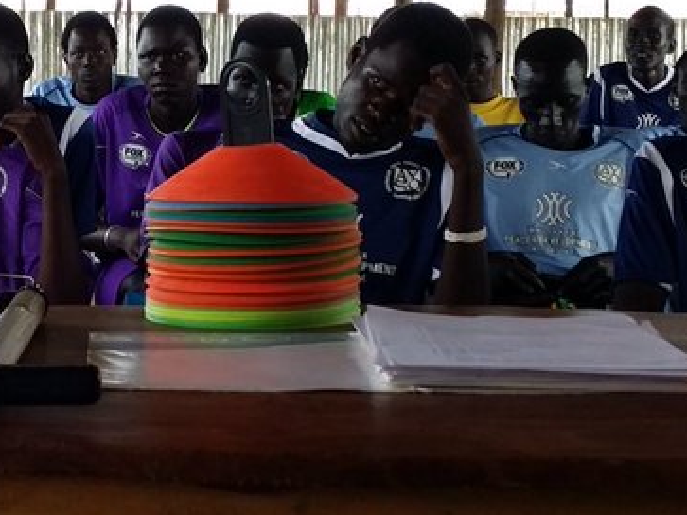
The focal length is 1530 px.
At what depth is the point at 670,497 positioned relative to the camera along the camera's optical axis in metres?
1.55

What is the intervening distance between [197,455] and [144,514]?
0.36 ft

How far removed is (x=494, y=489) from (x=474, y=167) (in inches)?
66.8

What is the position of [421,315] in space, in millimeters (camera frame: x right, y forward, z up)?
(106, 2276, -82)

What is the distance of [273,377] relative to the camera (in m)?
1.77

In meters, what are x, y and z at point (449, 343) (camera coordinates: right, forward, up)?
(0.12, 1.93, -0.10)

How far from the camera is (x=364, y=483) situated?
1.48 meters

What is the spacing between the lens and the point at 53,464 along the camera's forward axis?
144 centimetres

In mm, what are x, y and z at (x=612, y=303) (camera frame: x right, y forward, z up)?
(645, 3991, -110)

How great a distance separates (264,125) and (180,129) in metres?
2.39

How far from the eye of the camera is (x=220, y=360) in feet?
6.09

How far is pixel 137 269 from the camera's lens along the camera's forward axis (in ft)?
12.5

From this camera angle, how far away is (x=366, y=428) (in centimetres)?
155

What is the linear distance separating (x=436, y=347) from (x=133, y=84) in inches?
157

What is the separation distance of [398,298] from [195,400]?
201 cm

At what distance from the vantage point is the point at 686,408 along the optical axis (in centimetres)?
171

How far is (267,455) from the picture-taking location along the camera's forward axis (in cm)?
144
